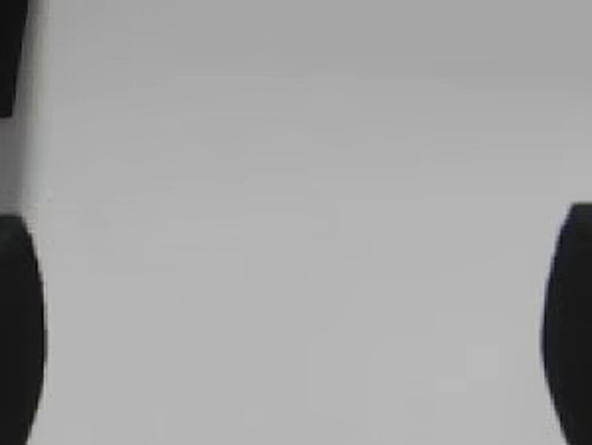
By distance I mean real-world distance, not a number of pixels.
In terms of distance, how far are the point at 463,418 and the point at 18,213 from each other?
0.18m

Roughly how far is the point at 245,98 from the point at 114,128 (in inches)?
2.21

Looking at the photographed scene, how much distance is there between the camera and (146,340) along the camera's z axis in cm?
36.1

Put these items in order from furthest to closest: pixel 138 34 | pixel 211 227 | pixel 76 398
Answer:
pixel 138 34
pixel 211 227
pixel 76 398

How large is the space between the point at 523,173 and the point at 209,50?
145 millimetres

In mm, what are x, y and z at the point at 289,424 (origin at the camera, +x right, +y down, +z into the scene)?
(-2, 69, 353)

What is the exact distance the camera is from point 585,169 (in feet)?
1.34

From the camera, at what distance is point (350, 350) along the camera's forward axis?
366mm

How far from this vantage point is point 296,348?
365 millimetres

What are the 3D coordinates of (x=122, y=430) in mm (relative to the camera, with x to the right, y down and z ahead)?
(-59, 69, 347)

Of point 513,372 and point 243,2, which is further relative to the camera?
point 243,2

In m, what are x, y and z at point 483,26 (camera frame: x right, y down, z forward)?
(0.086, -0.089, 0.440)

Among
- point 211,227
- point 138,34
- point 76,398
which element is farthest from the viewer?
point 138,34

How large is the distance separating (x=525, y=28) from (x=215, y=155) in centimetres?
15.8

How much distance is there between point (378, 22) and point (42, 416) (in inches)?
8.57

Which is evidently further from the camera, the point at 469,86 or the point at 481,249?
the point at 469,86

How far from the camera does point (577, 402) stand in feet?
0.37

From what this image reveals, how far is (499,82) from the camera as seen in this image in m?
0.43

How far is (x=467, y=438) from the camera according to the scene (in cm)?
35.5

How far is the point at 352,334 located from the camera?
36.9 cm

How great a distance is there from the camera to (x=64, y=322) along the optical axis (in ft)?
1.19

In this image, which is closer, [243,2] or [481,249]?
[481,249]
